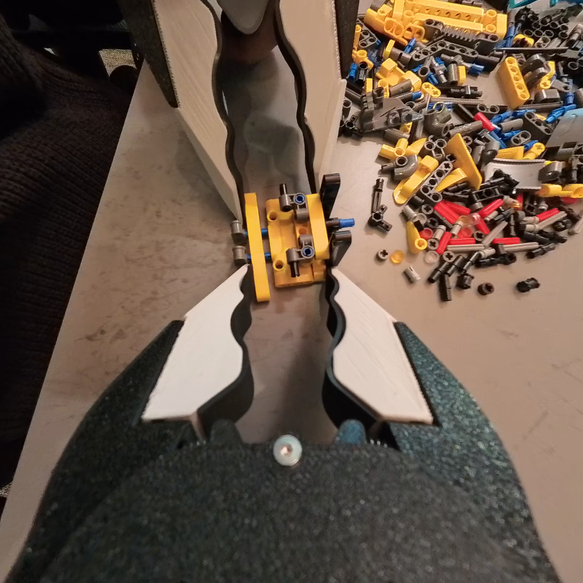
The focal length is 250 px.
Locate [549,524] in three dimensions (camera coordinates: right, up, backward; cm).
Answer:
(13.4, -12.1, -12.8)

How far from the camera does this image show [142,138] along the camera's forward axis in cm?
17.6

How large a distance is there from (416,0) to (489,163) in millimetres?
153

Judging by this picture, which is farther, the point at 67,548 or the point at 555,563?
the point at 555,563

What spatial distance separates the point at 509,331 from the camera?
0.15 metres

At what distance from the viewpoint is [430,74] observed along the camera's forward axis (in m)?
0.18

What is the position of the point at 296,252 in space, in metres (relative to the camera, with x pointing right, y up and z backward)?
(0.003, 0.021, -0.135)

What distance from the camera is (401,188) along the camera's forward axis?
0.17 metres

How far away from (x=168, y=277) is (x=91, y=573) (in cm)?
13.6

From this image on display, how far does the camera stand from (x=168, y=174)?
171 mm

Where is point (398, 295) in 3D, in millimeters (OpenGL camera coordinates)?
(67, -3, -155)

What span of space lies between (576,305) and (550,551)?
13.5cm

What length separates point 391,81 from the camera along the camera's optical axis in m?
0.19

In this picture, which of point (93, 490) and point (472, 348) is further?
point (472, 348)

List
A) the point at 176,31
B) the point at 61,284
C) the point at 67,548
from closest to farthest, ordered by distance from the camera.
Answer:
the point at 67,548 < the point at 176,31 < the point at 61,284

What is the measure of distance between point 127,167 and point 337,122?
142 mm

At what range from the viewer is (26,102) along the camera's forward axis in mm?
150

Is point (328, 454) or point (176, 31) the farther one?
point (176, 31)

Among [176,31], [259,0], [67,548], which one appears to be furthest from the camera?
[259,0]

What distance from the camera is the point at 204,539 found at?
41 mm

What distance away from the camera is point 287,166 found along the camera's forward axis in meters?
0.17

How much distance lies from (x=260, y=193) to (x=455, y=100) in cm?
16.0

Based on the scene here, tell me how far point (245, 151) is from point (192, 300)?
0.361 ft
